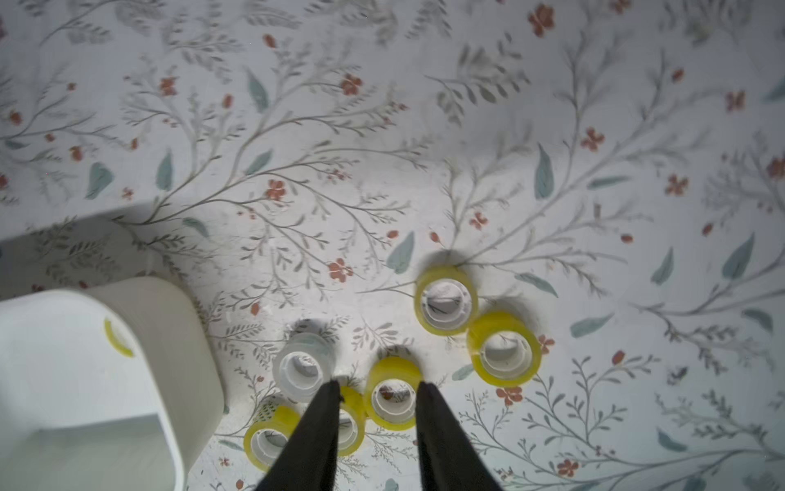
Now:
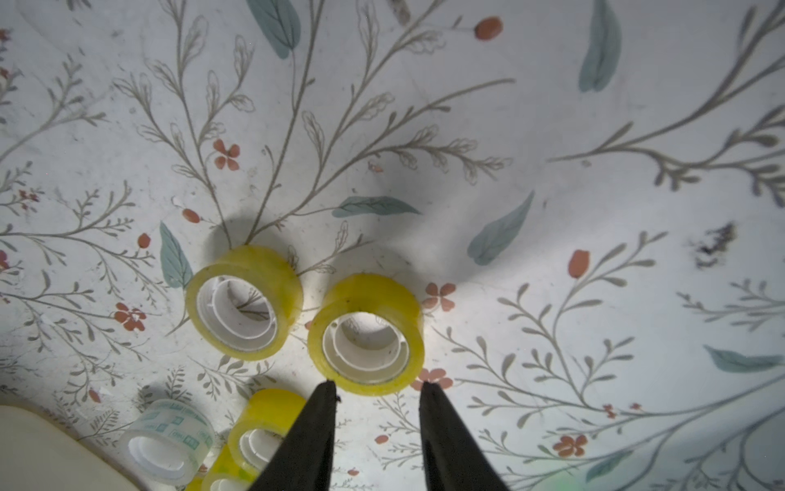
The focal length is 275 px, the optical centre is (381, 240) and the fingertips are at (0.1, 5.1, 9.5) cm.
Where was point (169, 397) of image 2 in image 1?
[319, 334]
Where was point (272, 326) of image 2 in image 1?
[458, 319]
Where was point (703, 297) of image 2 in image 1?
[665, 399]
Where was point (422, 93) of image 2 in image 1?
[587, 247]
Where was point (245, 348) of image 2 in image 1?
[433, 325]
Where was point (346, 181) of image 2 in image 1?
[531, 264]
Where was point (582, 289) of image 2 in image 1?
[614, 371]
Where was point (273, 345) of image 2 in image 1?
[454, 330]
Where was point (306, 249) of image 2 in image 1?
[487, 286]
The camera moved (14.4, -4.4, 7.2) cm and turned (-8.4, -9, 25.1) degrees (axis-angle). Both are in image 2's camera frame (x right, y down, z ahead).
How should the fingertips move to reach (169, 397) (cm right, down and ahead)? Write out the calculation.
Match in image 1: (319, 334)
Lens distortion: small
With the camera's turn undone = (319, 334) rotated by (8.4, 9, -25.1) degrees = (398, 298)
Parallax in x = 398 - 169 = 229 px
Pixels from centre = 398 - 381 = 17 px
Depth = (focal length · move right - pixels from centre · move ahead) / parallax = (275 · 14.4 - 17 · 7.2) / 229 = (3960 - 122.4) / 229 = 3837.6 / 229 = 16.8 cm
Right of the camera ≈ -12.9 cm
Down from the camera ≈ 9.0 cm
Offset = (right, down, depth) - fingertips = (-12.9, 9.0, 16.8) - (0.1, 5.1, 9.5) = (-13.0, 3.9, 7.3) cm
If I closed now, would that point be between the fingertips? no
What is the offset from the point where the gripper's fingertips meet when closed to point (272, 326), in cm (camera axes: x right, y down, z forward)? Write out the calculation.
Match in image 1: (458, 319)
Lens distortion: small
With the camera's turn undone = (458, 319) rotated by (8.4, 9, -25.1) degrees = (523, 231)
Parallax in x = 523 - 272 = 251 px
Pixels from centre = 523 - 381 = 142 px
Depth = (focal length · move right - pixels from centre · move ahead) / parallax = (275 · 14.4 - 142 · 7.2) / 251 = (3960 - 1022.4) / 251 = 2937.6 / 251 = 11.7 cm
Right of the camera ≈ -4.6 cm
Down from the camera ≈ 3.4 cm
Offset = (right, down, depth) - fingertips = (-4.6, 3.4, 11.7) - (0.1, 5.1, 9.5) = (-4.7, -1.7, 2.2) cm
If I closed now, would that point be between the fingertips? no
